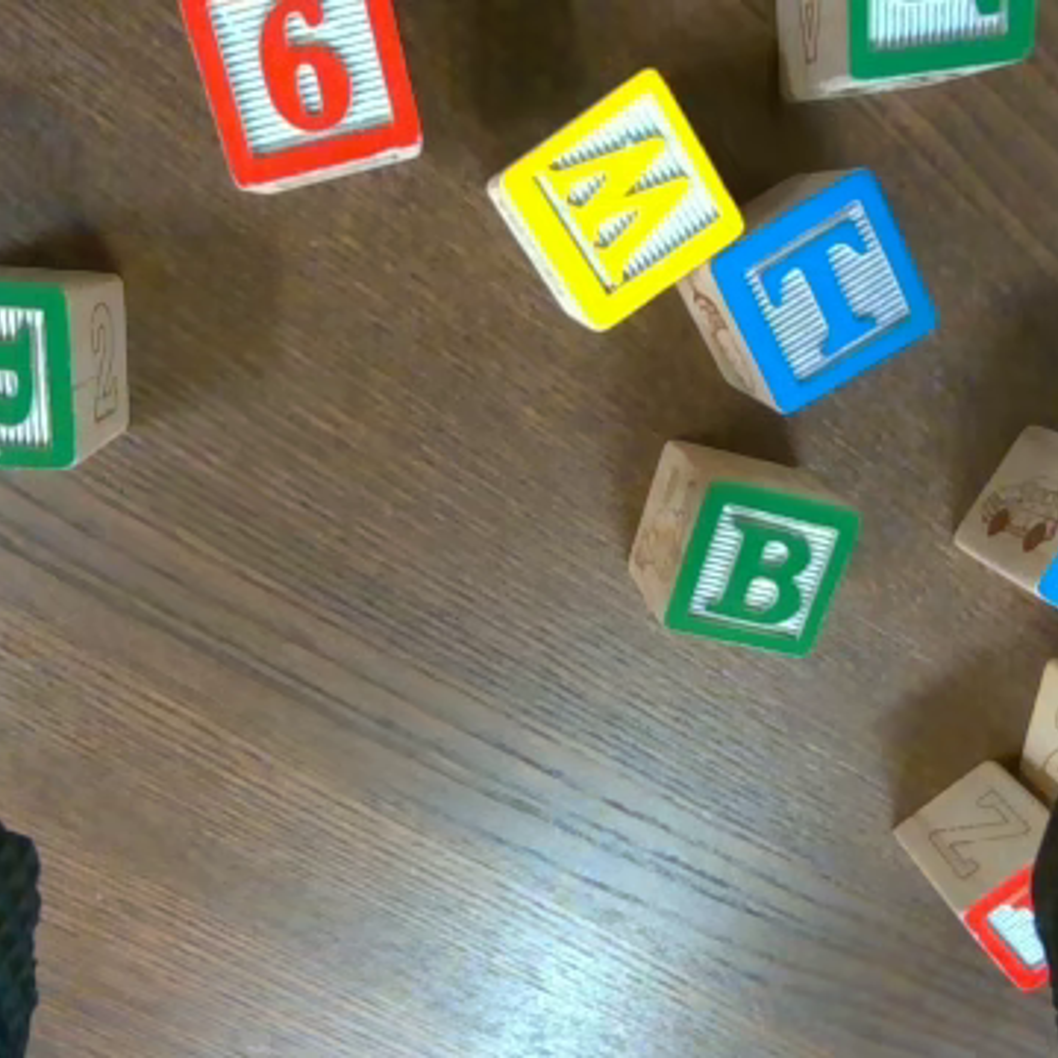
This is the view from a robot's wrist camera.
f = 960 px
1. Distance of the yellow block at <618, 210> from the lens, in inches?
6.0
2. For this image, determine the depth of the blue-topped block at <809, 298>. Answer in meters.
0.159
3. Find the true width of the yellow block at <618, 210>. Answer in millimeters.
31
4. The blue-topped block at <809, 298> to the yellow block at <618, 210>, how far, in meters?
0.036
